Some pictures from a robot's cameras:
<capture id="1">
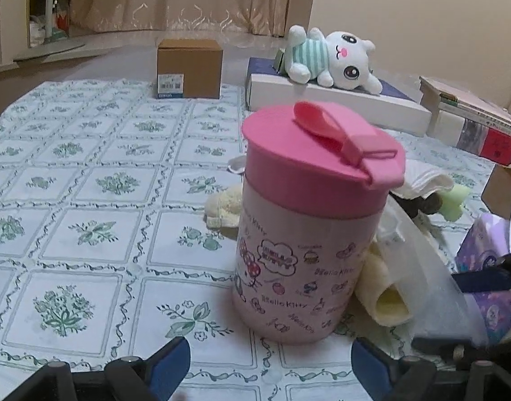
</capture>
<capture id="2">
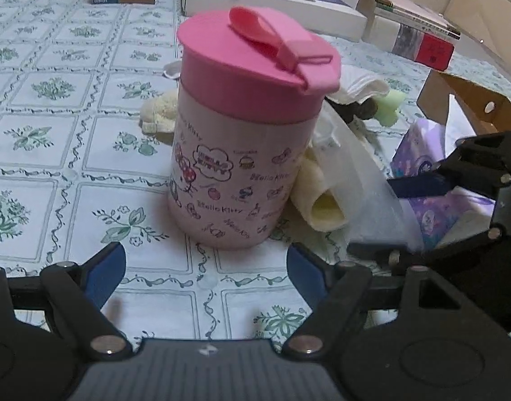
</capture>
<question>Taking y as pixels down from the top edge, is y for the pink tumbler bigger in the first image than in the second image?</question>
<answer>Yes.</answer>
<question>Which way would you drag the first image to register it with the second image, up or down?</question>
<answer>Up.</answer>
